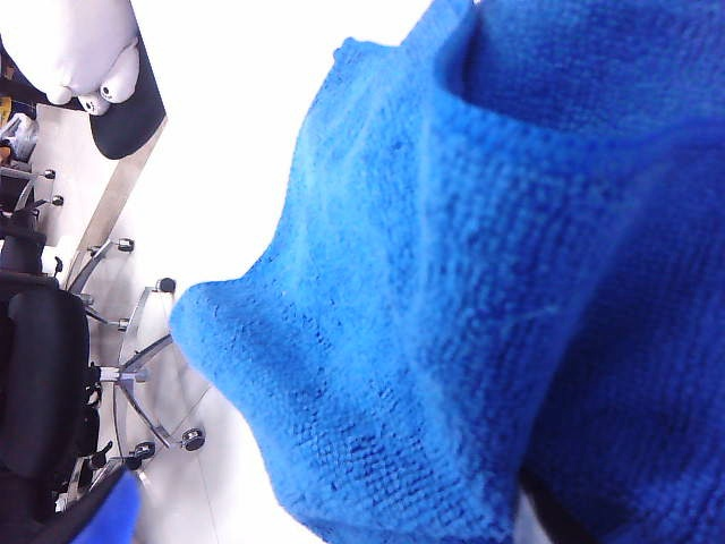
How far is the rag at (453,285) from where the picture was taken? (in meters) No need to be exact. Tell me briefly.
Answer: The camera is separated from the rag at (453,285) by 0.10 m.
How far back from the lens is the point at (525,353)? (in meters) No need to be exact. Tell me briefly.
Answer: From where the picture was taken, the point at (525,353) is about 0.10 m away.
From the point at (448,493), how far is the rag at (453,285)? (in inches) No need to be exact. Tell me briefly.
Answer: From the point at (448,493) to the rag at (453,285) it is 2 in.
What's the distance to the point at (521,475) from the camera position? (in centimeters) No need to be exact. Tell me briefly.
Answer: The point at (521,475) lies at roughly 9 cm from the camera.
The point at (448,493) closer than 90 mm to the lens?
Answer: nope
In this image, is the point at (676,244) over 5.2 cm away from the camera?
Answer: yep
